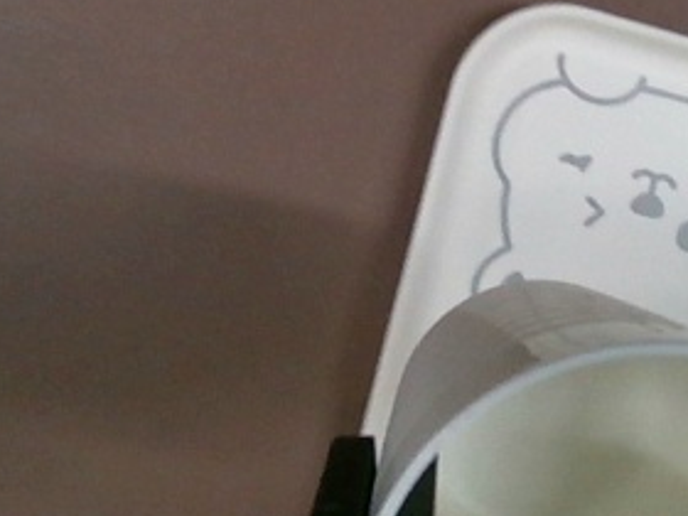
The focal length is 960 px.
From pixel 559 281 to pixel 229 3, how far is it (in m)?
0.128

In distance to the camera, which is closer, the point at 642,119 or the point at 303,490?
the point at 642,119

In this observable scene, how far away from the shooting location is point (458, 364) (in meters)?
0.163

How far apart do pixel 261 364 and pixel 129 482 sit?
0.173 feet

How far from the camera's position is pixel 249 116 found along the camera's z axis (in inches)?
11.16

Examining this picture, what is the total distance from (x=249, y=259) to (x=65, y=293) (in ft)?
0.179

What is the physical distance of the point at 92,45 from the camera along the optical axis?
28.1cm

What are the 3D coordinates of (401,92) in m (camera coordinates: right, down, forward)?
(0.017, -0.050, 0.282)

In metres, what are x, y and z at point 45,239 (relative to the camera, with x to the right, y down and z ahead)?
(-0.087, -0.006, 0.289)

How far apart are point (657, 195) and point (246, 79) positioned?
0.128 meters

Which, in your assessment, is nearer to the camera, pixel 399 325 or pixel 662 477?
pixel 662 477

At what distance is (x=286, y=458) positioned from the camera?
0.298 meters

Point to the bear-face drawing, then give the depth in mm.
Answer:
(642, 195), 281 mm

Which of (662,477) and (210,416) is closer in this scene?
(662,477)

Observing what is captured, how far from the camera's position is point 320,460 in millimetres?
298

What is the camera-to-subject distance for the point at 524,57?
0.275m

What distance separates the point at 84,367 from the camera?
0.294 m

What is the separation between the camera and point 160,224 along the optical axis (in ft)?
0.945
